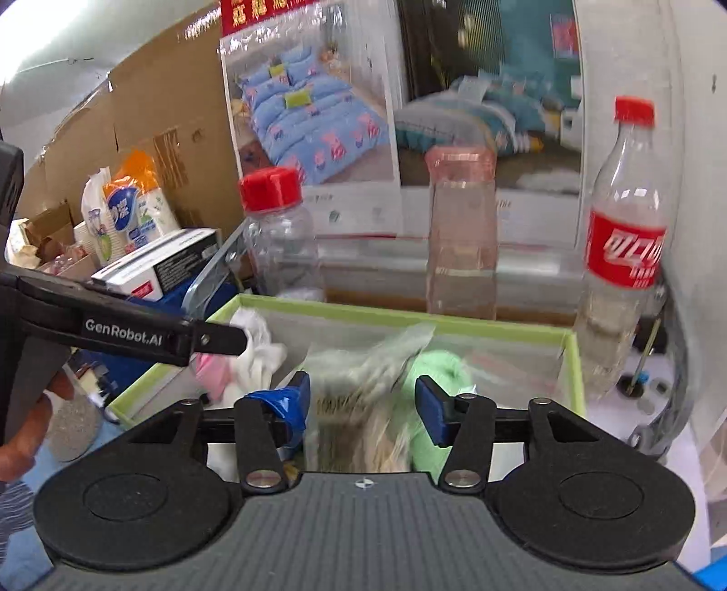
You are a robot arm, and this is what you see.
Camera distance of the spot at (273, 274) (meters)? 0.296 m
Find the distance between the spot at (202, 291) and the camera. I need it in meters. 0.294 m
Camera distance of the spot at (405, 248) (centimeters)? 32.2 cm
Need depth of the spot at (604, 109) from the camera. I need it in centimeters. 23.5 cm
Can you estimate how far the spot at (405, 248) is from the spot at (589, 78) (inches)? 10.3 in
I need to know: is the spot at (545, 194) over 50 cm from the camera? no
